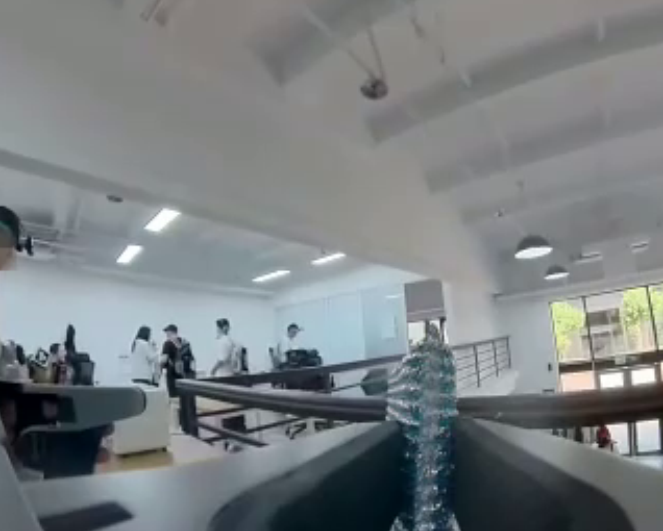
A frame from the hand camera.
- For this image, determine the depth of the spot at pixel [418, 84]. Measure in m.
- It's about 3.03 m away.
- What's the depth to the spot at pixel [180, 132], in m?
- 2.28 m.
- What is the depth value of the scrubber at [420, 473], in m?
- That's 0.09 m.
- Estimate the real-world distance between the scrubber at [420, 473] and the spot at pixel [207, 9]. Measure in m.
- roughly 3.15 m
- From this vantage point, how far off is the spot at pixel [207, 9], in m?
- Estimated at 2.17 m.
